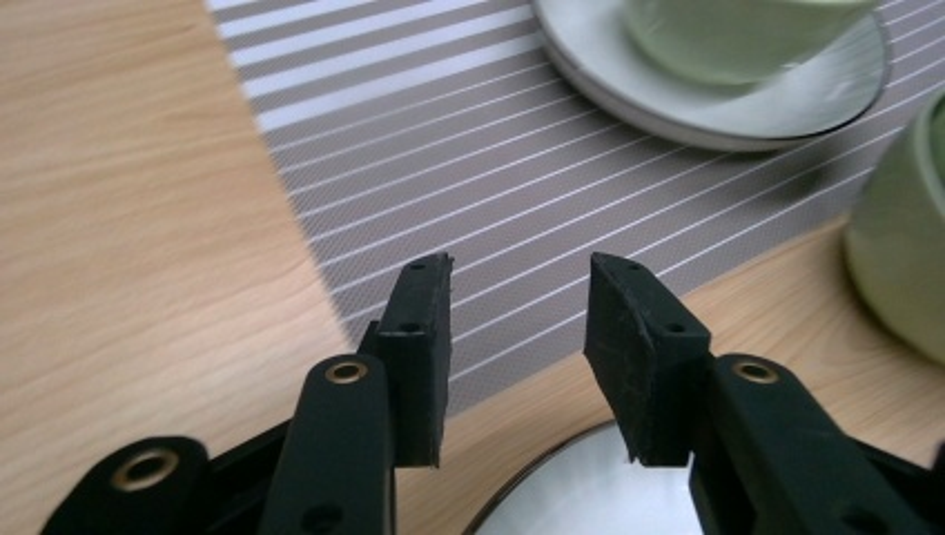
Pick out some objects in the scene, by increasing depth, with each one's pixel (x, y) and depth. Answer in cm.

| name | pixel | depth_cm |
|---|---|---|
| white plate | [589, 484] | 14.0 |
| green cup | [894, 237] | 17.1 |
| green cup | [703, 41] | 20.5 |
| gray striped placemat | [397, 132] | 22.7 |
| white plate | [587, 41] | 26.5 |

